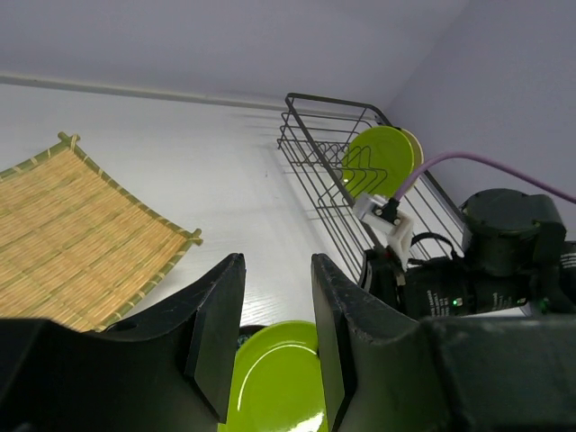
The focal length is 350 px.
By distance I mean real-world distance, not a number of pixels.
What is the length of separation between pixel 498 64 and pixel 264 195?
0.615 m

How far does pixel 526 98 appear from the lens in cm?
73.7

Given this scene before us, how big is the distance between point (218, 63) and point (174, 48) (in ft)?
0.295

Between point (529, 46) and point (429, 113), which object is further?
point (429, 113)

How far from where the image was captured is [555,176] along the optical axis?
711mm

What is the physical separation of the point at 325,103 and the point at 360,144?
0.273 m

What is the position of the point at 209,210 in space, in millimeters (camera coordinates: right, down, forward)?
(-121, -16, 524)

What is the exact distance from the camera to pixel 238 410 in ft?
1.190

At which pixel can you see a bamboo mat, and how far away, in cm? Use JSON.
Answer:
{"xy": [67, 234], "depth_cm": 37.0}

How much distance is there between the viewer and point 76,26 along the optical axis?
1.717 ft

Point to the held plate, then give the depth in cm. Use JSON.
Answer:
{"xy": [280, 378], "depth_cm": 41.1}

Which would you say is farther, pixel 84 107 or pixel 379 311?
pixel 84 107

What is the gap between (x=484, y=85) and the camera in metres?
0.798

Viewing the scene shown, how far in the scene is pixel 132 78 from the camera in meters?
0.628

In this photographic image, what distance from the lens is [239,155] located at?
0.633 metres

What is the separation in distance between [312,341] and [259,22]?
0.563 m

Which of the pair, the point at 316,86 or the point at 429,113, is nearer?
the point at 316,86

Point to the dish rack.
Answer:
(306,139)

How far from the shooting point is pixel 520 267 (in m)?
0.299

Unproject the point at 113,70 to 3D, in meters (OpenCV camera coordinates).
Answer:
(-0.305, -0.260, 0.602)
